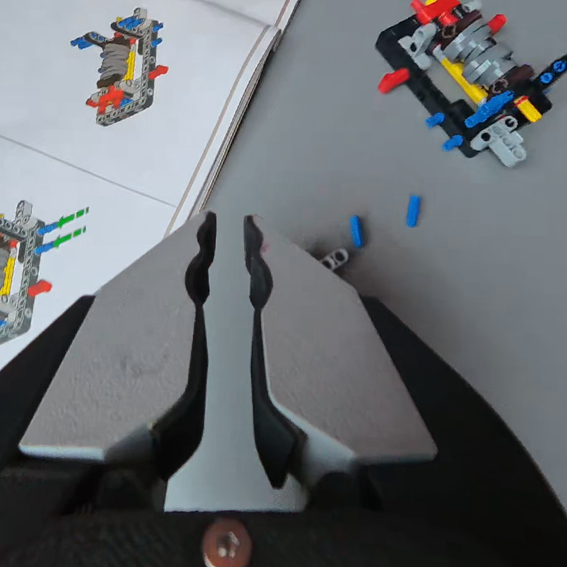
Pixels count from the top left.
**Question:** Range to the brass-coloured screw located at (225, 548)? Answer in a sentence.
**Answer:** Seen from the camera, the brass-coloured screw located at (225, 548) lies at a depth of 0.054 m.

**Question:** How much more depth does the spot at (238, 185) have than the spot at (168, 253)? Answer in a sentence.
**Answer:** The distance from the camera to the spot at (238, 185) exceeds that to the spot at (168, 253) by 0.113 m.

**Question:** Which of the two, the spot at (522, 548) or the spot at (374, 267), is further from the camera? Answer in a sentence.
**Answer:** Comparing the spot at (522, 548) with the spot at (374, 267), the object at greater depth is the spot at (374, 267).

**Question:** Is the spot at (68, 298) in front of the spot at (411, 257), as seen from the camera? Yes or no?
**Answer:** yes

